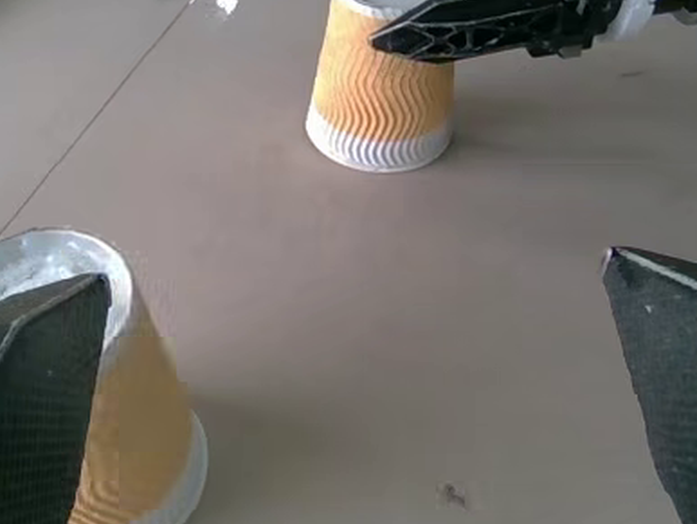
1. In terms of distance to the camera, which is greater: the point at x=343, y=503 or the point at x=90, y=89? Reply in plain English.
Looking at the point at x=343, y=503 and the point at x=90, y=89, the one further back is the point at x=90, y=89.
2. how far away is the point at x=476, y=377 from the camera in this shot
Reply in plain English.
The range from the camera to the point at x=476, y=377 is 268 millimetres.
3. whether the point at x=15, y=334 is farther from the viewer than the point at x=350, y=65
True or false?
False.
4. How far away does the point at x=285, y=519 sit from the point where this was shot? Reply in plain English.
From the lens, the point at x=285, y=519 is about 227 millimetres away.
